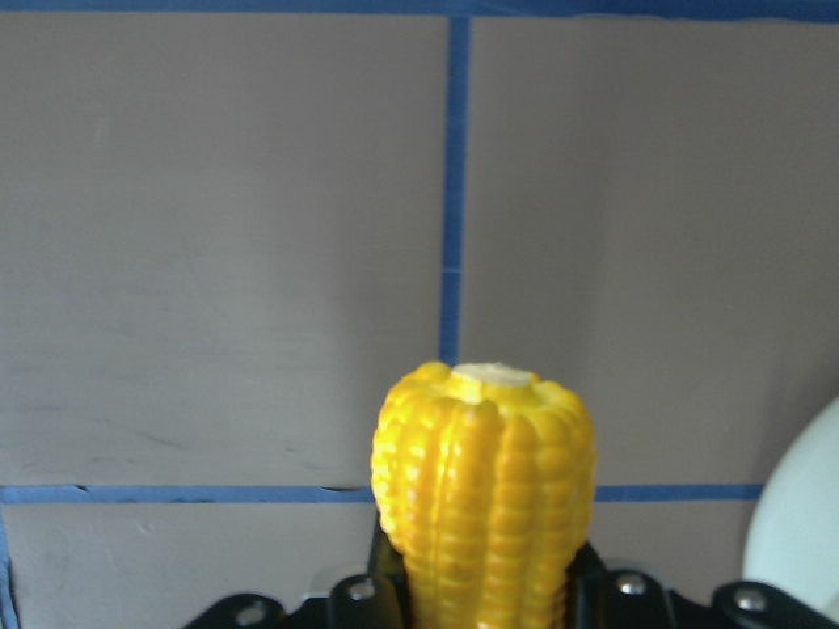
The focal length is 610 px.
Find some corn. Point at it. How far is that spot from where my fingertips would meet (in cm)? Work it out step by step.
Where the fingertips would meet: pixel (469, 534), depth ≈ 16.0 cm
Corn: pixel (481, 464), depth ≈ 11.5 cm
Forward = object depth - fingertip depth = 11.5 - 16.0 = -4.5 cm
Right of the fingertips ≈ -0.1 cm
Down from the fingertips ≈ -3.0 cm
Straight-line distance = √(forward² + right² + down²) = √((-4.5)² + (-0.1)² + (-3.0)²) = 5.4 cm
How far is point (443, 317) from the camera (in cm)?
29.5
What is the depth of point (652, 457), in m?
0.316
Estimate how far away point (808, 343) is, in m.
0.300
